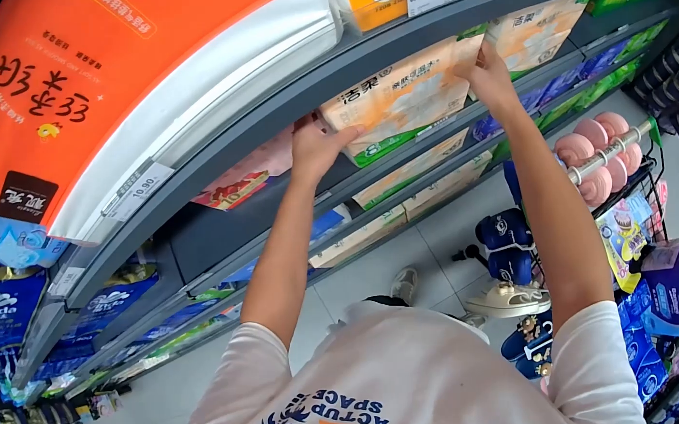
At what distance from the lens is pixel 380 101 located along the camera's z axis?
0.393 m

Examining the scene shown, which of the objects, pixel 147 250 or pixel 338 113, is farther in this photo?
pixel 147 250

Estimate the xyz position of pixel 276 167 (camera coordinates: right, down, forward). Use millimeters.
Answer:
(-129, -92, 591)

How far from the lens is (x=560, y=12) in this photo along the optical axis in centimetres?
32.4

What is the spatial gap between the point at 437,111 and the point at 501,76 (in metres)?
0.198

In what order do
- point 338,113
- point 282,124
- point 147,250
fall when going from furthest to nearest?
point 147,250
point 338,113
point 282,124

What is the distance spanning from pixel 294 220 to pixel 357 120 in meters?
0.168

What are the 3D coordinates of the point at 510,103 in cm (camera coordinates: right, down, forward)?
(21.3, -14.0, 31.2)

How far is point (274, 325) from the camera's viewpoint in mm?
360

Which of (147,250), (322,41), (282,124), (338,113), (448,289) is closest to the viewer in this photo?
(322,41)

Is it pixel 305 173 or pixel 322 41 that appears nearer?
pixel 322 41

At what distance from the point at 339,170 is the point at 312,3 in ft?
1.680

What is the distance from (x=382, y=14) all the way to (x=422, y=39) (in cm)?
4.9

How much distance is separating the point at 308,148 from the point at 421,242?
1140 millimetres

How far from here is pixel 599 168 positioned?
0.463m

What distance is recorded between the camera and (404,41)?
0.800 feet

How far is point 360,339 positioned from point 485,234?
477 mm

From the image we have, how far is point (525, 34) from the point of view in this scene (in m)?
0.367

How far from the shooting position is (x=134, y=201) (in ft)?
0.876

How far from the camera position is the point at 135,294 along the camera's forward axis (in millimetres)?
645

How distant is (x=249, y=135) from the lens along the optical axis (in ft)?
0.871

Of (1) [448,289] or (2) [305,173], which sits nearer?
(2) [305,173]

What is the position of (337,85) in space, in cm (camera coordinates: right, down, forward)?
(-0.3, -12.1, 26.6)
